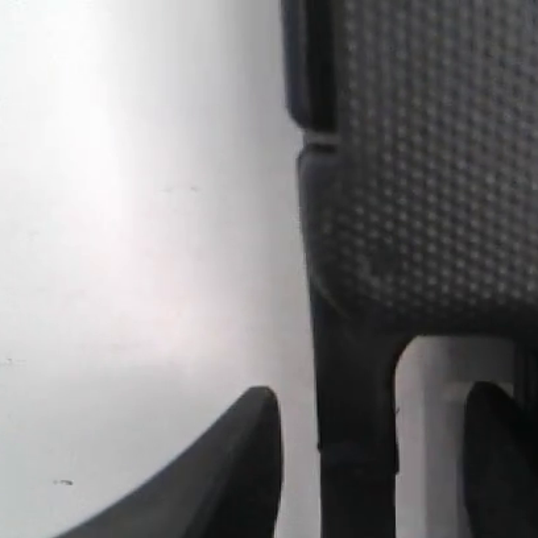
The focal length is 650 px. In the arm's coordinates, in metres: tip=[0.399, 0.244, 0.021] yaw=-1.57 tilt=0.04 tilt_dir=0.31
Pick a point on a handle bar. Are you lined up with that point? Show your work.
Handle bar: at (354, 437)
Where the gripper would land: (370, 467)
Offset right in the image ≈ -0.003 m
Offset up in the image ≈ 0.006 m
Image right, in the arm's axes = (cos(yaw), sin(yaw)) = (cos(-1.57), sin(-1.57)) = (0.001, -1.000)
Image up, in the arm's axes = (-sin(yaw), cos(yaw)) = (1.000, 0.001)
Move = offset right * image right + offset up * image up = -0.003 * (0.001, -1.000) + 0.006 * (1.000, 0.001) = (0.006, 0.003) m
New position = tip + move = (0.399, 0.244) + (0.006, 0.003) = (0.405, 0.247) m
Distance to move = sqrt(0.006^2 + 0.003^2) = 0.007 m
Lined up (within 0.02 m)? 0.007 < 0.02, so yes
